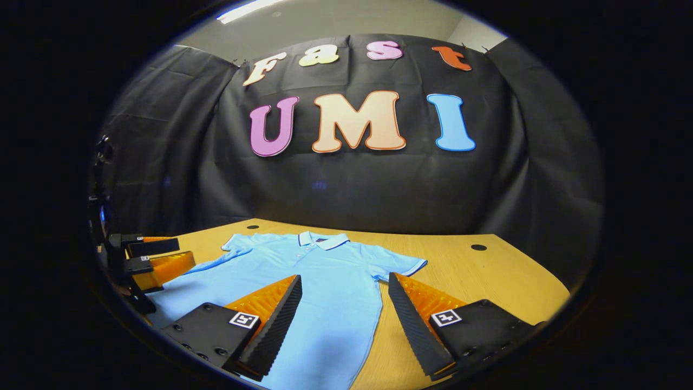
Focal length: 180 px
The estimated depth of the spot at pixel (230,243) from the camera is 45.2 centimeters.
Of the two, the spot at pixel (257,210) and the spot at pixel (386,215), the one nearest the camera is the spot at pixel (386,215).
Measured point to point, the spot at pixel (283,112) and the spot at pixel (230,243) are 65.7 centimeters apart.
